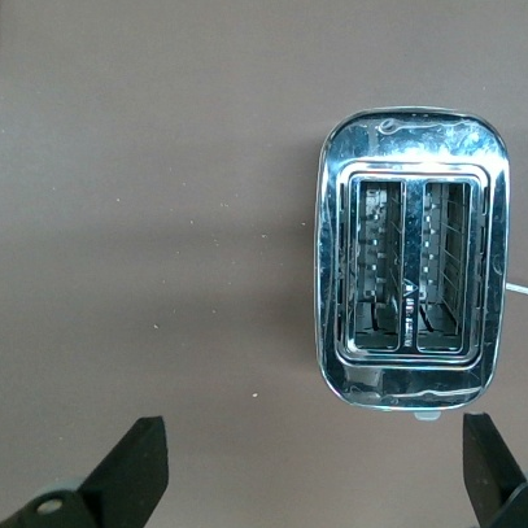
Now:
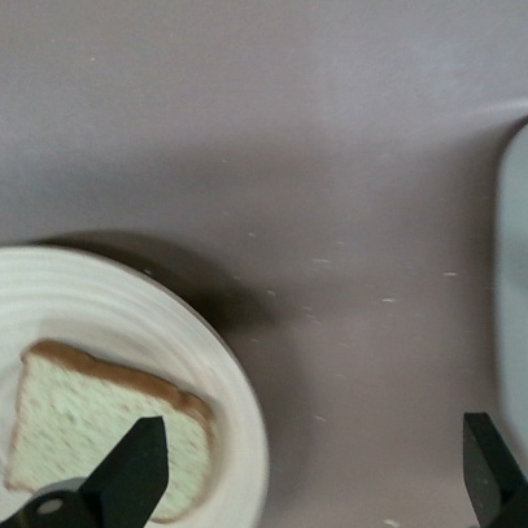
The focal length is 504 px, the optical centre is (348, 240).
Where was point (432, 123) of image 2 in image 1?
[297, 128]
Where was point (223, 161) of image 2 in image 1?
[172, 138]
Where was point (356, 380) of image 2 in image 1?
[239, 288]
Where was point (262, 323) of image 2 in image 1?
[184, 242]
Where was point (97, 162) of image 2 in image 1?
[98, 130]
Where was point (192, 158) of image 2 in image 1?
[154, 134]
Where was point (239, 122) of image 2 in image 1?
[184, 116]
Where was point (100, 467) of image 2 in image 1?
on the gripper
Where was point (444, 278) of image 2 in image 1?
[299, 225]
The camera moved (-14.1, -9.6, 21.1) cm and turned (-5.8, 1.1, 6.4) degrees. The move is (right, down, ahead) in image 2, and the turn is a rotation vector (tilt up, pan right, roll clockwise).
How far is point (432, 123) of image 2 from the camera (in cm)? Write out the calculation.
Same point in image 1: (297, 128)
Lens distortion: small
Without the rotation = (297, 128) rotated by (5.8, -1.1, -6.4) degrees = (270, 80)
Shift in x = 270 - 432 = -162 px
Pixels from centre = 270 - 348 = -78 px
Depth = (focal length · move right - pixels from centre · move ahead) / shift = (504 · (-14.1) - (-78) · 21.1) / (-162) = (-7106.4 - (-1645.8)) / (-162) = -5460.6 / (-162) = 33.7 cm
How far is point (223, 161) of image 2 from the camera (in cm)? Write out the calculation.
Same point in image 1: (172, 138)
Lens distortion: small
Without the rotation = (172, 138) rotated by (5.8, -1.1, -6.4) degrees = (143, 104)
Shift in x = 143 - 223 = -80 px
Pixels from centre = 143 - 348 = -205 px
Depth = (focal length · move right - pixels from centre · move ahead) / shift = (504 · (-14.1) - (-205) · 21.1) / (-80) = (-7106.4 - (-4325.5)) / (-80) = -2780.9 / (-80) = 34.8 cm
